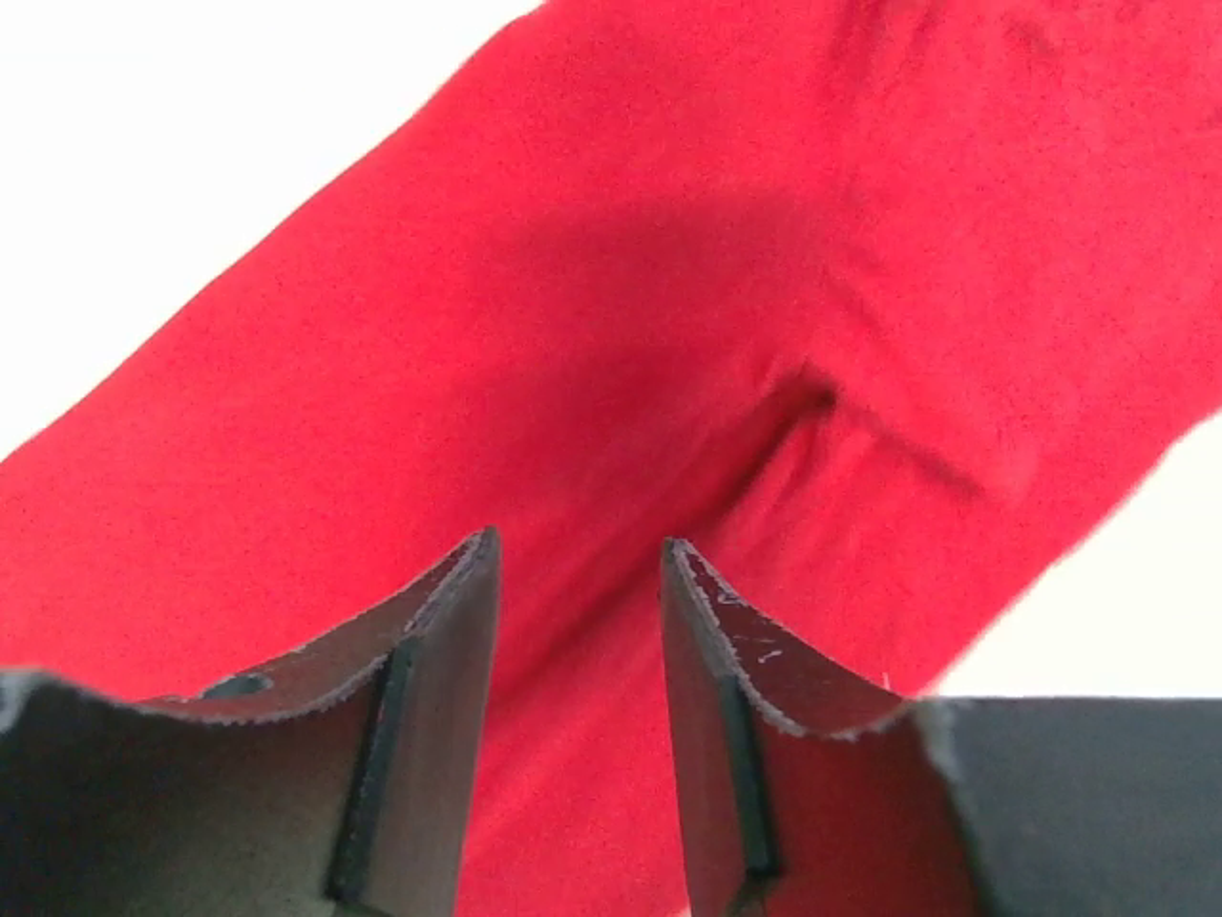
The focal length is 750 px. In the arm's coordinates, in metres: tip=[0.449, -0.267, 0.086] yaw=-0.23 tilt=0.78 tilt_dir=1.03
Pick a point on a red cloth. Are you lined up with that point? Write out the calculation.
Red cloth: pixel (569, 316)
Going straight down, the gripper lands at: (524, 493)
Error right in the picture ≈ 0.011 m
Error up in the picture ≈ 0.049 m
Picture right, in the arm's axes = (cos(yaw), sin(yaw)) = (cos(-0.23), sin(-0.23)) = (0.974, -0.228)
Picture up, in the arm's axes = (-sin(yaw), cos(yaw)) = (0.228, 0.974)
Move = error right × picture right + error up × picture up = 0.011 × (0.974, -0.228) + 0.049 × (0.228, 0.974) = (0.022, 0.045) m
Target = tip + move = (0.449, -0.267) + (0.022, 0.045) = (0.471, -0.222) m
Distance to move = √(0.022² + 0.045²) = 0.050 m
Lined up (within 0.02 m)? 0.050 ≥ 0.02, so no
